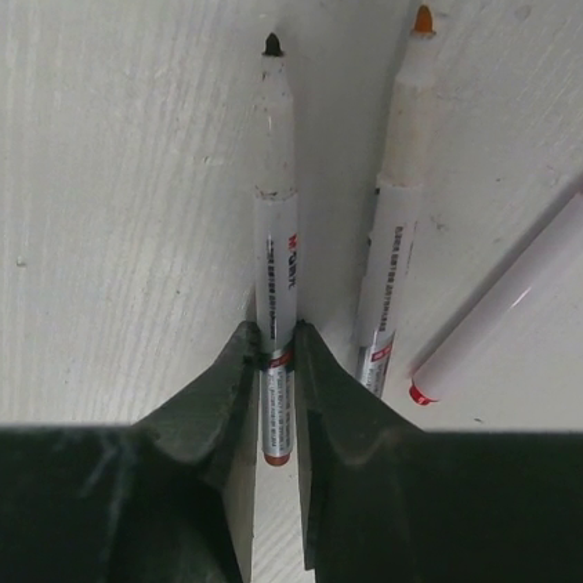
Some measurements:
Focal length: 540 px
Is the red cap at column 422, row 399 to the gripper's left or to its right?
right
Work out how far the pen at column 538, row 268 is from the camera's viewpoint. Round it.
roughly 5 inches
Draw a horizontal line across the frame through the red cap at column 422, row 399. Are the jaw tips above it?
yes
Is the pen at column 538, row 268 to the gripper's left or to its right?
right
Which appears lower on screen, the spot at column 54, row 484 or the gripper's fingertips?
the spot at column 54, row 484
